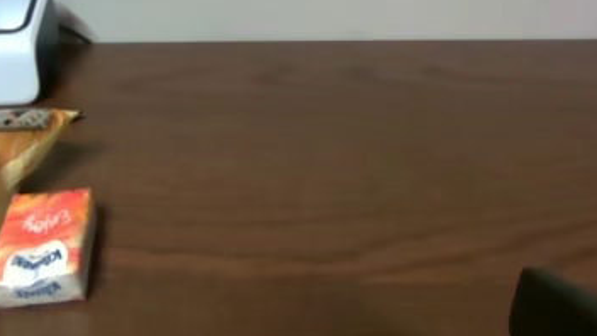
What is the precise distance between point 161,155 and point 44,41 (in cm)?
18.1

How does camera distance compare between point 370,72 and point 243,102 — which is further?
point 370,72

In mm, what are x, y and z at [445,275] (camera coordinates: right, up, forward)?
(81, -60, 332)

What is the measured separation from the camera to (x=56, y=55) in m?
0.527

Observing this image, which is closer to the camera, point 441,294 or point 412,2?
point 441,294

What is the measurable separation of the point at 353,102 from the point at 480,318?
234 millimetres

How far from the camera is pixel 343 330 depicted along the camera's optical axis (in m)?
0.297

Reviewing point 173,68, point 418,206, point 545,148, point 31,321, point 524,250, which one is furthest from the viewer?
point 173,68

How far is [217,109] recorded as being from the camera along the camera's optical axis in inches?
18.81

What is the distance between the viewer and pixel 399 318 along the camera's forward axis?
306mm

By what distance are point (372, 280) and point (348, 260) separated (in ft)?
0.063

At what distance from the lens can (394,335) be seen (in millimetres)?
297

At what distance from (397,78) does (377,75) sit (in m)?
0.019

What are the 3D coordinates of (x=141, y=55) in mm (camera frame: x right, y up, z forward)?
(-168, 120, 565)

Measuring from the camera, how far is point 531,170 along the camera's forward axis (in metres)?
0.421

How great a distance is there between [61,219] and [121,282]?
0.050 meters

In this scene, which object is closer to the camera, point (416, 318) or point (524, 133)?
point (416, 318)

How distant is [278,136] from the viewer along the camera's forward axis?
17.52 inches

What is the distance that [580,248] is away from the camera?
35.7 centimetres

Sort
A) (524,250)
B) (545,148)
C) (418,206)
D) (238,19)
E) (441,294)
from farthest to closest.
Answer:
(238,19) > (545,148) > (418,206) > (524,250) > (441,294)

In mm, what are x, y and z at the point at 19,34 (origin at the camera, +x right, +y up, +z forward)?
(-244, 116, 446)

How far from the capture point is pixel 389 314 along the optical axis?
30.6cm

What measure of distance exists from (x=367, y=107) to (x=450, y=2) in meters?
0.192
